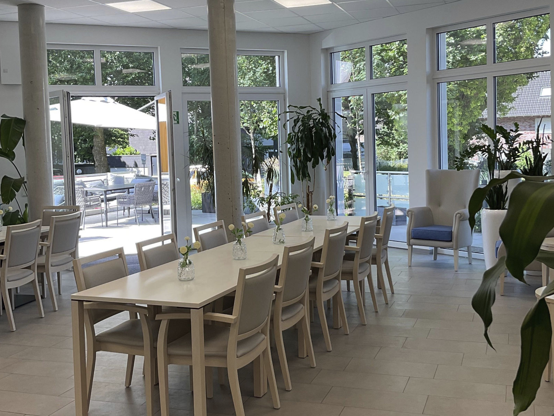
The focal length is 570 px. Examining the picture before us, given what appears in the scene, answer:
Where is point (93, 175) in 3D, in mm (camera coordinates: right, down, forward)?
(-4484, -799, 13989)

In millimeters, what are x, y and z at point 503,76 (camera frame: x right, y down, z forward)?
(2997, -1733, 7631)

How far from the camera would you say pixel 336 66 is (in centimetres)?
964

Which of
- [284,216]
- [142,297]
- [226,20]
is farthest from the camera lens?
[226,20]

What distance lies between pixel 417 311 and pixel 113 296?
128 inches

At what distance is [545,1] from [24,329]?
6850mm

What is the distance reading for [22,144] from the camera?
25.9ft

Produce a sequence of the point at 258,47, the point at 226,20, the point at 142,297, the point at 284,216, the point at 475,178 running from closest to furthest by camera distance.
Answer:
the point at 142,297, the point at 284,216, the point at 226,20, the point at 475,178, the point at 258,47

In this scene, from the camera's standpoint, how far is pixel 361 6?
7.78 meters

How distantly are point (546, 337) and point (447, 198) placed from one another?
7.15m

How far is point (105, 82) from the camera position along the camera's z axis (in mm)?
8679

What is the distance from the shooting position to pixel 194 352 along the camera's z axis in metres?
2.99

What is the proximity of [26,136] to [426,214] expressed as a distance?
17.6 ft

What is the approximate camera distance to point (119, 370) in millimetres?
4192

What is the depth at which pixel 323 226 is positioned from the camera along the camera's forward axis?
5.83 m

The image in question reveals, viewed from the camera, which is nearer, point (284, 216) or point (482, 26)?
point (284, 216)

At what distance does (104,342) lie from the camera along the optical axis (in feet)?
11.1

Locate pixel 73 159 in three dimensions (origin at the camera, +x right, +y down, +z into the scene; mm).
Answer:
(-2934, -697, 8261)

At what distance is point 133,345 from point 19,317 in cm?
290

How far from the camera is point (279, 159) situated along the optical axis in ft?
32.2

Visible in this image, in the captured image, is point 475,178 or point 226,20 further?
point 475,178

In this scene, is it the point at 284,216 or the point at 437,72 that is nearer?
the point at 284,216

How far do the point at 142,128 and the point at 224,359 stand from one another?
9820 mm
